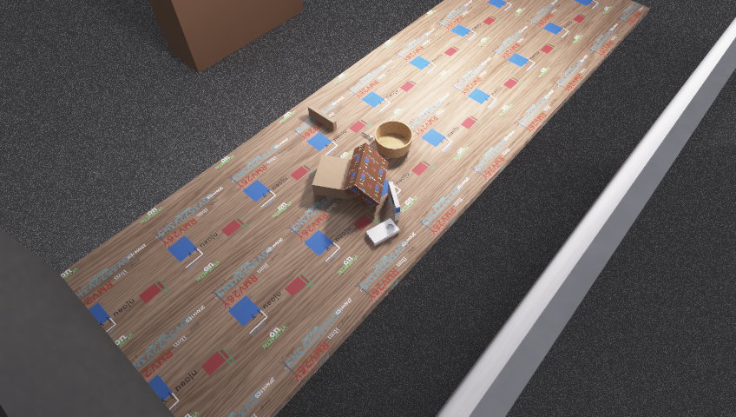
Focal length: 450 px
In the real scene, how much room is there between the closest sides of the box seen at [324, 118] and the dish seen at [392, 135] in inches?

About 5 inches.

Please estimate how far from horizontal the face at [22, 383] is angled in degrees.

About 90°.

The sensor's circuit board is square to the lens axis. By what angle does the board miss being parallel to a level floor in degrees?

About 33°.

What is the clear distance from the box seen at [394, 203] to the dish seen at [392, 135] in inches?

About 4 inches.

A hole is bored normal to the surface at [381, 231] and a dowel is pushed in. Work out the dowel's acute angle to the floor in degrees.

About 89°.

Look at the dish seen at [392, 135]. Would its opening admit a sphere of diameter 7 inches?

No.

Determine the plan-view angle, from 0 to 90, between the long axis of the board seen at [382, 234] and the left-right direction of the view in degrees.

About 33°.

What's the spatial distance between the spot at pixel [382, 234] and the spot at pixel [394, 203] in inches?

About 3 inches.

